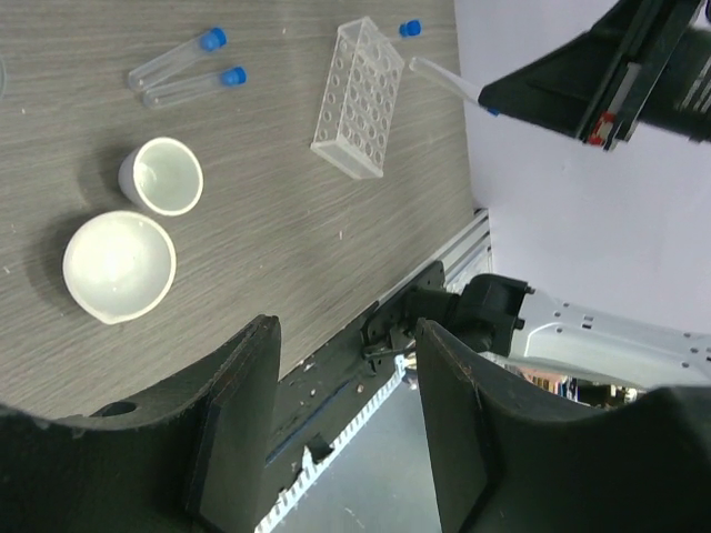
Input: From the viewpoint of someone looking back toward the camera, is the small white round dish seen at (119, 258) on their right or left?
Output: right
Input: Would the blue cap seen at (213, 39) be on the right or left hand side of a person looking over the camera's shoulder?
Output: left
